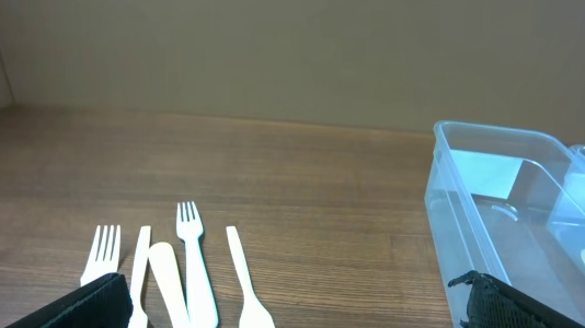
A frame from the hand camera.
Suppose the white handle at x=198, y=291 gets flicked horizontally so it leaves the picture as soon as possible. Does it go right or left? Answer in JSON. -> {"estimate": "left"}
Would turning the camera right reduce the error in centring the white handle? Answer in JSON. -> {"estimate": "no"}
